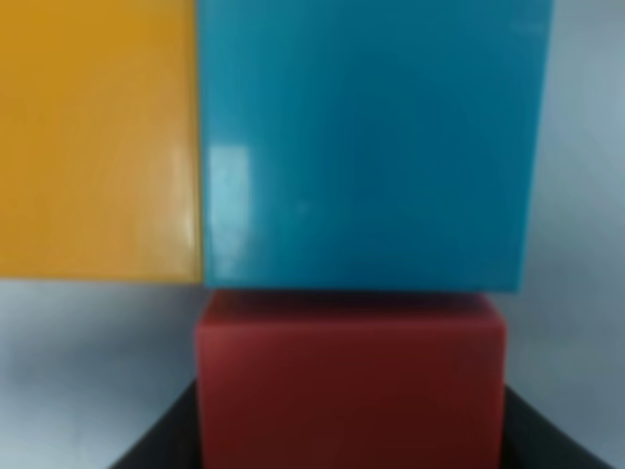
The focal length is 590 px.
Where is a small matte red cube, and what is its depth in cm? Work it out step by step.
Position in the image: (315, 380)
Endpoints: (198, 379), (503, 379)
Size in pixels = 503 − 198 = 305 px
Real size ≈ 4.3 cm
Distance = focal length × real size / size in pixels = 590 × 4.3 / 305 = 8.3 cm
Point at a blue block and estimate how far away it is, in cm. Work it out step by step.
Position in the image: (369, 126)
Endpoints: (202, 145), (534, 145)
Size in pixels = 534 − 202 = 332 px
Real size ≈ 4.4 cm
Distance = focal length × real size / size in pixels = 590 × 4.4 / 332 = 7.8 cm
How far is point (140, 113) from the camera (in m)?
0.083
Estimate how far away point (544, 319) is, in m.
0.117
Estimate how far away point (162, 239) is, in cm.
8.6
